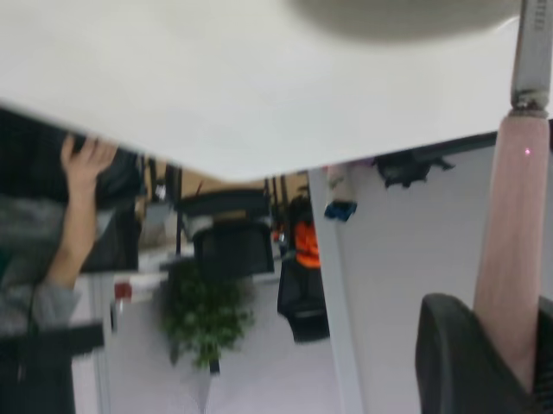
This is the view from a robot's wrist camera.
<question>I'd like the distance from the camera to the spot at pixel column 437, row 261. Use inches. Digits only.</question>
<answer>56.7</answer>
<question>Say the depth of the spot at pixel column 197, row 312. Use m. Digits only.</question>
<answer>5.047</answer>
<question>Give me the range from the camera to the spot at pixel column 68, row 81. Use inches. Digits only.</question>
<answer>12.2</answer>
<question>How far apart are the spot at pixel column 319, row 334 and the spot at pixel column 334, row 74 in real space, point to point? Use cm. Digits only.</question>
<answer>329.4</answer>
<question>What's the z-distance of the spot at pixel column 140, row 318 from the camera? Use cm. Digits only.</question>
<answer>438.2</answer>
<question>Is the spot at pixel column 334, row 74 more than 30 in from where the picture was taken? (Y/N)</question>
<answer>N.</answer>
